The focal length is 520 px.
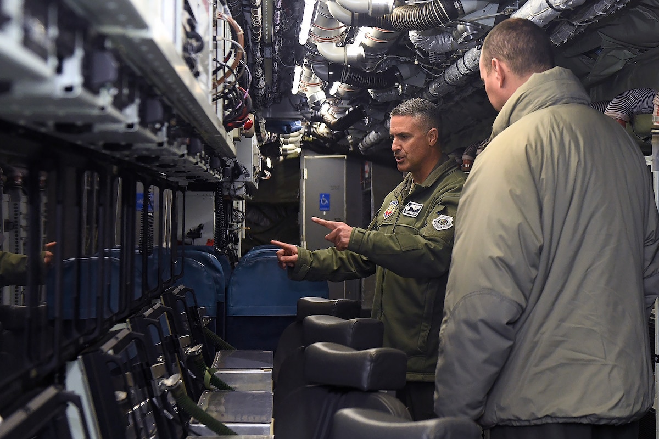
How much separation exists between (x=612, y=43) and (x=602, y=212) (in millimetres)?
1868

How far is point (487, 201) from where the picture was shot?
150 centimetres

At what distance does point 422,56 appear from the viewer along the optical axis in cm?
392

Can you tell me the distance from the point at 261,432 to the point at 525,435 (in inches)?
40.2

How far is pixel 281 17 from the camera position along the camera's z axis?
3590 millimetres

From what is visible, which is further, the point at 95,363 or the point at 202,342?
the point at 202,342

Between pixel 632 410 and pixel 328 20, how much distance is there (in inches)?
116

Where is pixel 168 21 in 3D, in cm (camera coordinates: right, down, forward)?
(-33, -40, 106)

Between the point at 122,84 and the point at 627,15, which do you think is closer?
the point at 122,84

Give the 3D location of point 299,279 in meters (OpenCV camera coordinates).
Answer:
(-0.16, 0.32, 2.80)

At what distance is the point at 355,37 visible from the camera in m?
4.13

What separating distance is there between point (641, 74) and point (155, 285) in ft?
9.52

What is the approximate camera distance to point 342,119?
7.09m

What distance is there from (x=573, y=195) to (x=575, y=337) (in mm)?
395

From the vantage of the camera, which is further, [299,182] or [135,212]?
[299,182]

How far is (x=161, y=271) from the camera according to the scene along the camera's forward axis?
8.14 ft

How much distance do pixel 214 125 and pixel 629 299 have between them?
54.8 inches

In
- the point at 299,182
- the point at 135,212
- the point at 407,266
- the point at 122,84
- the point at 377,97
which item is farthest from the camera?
the point at 299,182

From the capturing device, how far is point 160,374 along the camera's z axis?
6.27ft

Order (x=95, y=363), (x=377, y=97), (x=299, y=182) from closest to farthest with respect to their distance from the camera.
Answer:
(x=95, y=363) < (x=377, y=97) < (x=299, y=182)

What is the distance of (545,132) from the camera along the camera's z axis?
1.53 metres

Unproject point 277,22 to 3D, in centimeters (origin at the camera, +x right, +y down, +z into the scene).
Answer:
(-34, -129, 342)

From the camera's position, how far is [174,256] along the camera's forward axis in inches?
112
